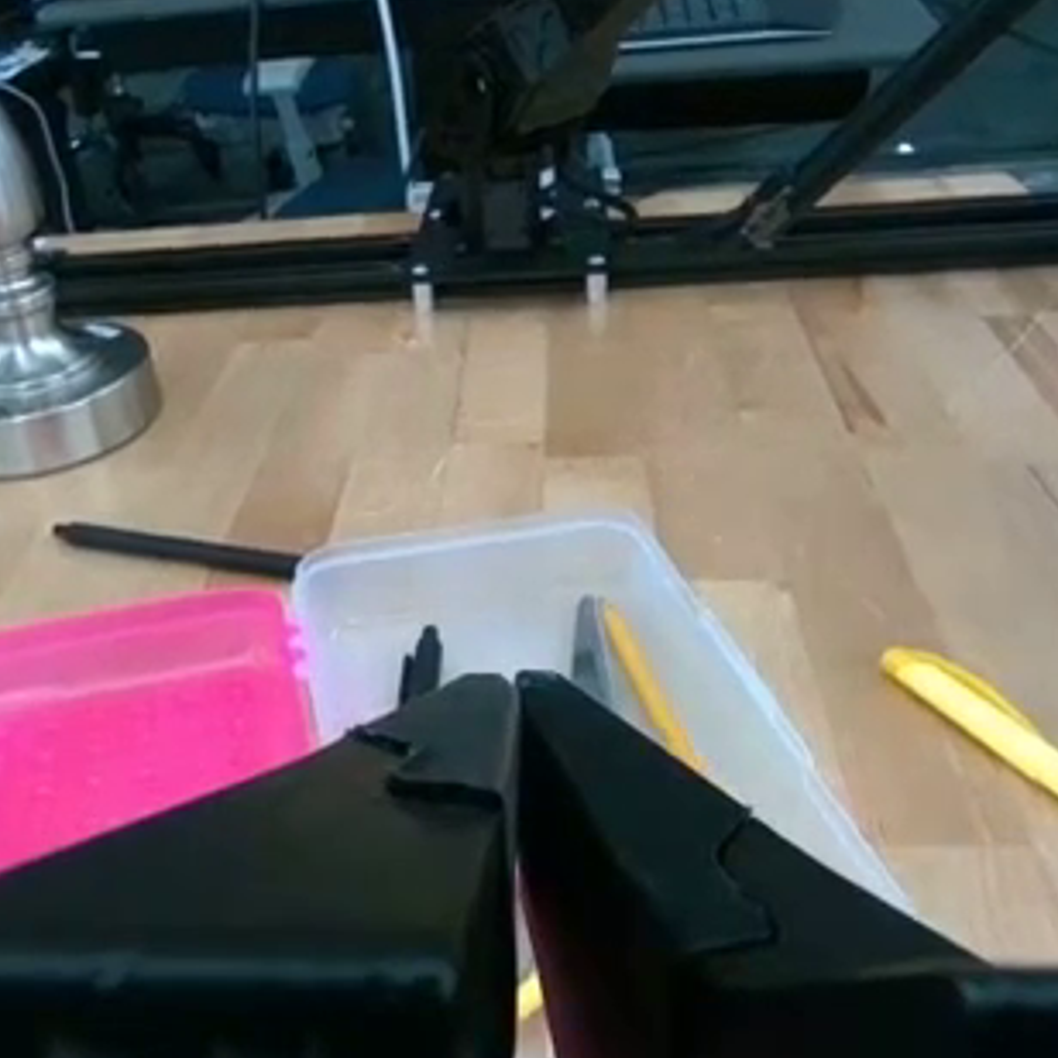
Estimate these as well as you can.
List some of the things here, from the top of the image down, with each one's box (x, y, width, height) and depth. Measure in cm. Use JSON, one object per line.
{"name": "black pen", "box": [52, 522, 250, 59], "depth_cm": 47.8}
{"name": "yellow pen", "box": [515, 601, 189, 423], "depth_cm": 39.1}

